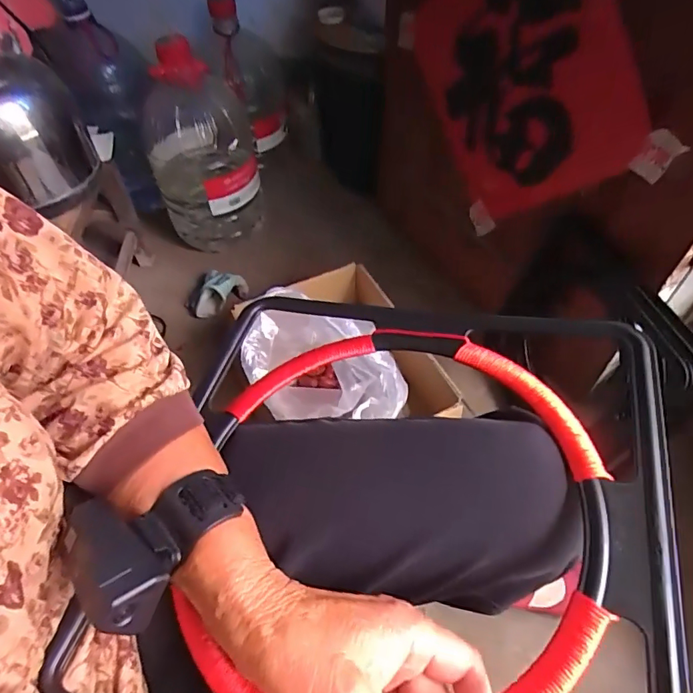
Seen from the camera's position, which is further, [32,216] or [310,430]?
[310,430]

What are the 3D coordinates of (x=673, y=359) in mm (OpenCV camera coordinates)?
(388, 15, 578)

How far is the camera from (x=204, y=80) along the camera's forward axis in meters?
0.955

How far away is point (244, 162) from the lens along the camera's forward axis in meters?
1.221

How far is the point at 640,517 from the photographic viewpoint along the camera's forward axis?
275mm

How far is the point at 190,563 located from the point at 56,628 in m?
0.098

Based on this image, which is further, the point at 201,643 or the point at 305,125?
the point at 305,125

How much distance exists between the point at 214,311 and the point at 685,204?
86.6 cm

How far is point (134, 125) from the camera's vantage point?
1121 mm

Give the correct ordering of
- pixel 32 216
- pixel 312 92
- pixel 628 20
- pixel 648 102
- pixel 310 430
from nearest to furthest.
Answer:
pixel 32 216 → pixel 310 430 → pixel 628 20 → pixel 648 102 → pixel 312 92

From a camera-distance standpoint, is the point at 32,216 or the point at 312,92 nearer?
the point at 32,216

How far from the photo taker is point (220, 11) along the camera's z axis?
1.110 meters

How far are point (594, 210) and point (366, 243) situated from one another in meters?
0.731

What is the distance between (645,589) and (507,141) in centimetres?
75.9

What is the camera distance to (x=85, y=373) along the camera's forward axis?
12.10 inches

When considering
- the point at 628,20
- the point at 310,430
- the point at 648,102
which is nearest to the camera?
the point at 310,430

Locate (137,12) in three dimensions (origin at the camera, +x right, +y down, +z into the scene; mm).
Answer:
(-563, -899, 1313)

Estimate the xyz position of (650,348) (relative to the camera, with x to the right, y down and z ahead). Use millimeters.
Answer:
(211, 1, 338)

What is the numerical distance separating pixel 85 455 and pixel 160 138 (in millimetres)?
947

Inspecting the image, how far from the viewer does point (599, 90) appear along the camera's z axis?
0.749 metres

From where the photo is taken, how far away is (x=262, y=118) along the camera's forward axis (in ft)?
4.062

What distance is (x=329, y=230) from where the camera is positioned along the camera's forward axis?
54.79 inches

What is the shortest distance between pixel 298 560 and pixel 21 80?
2.576 feet
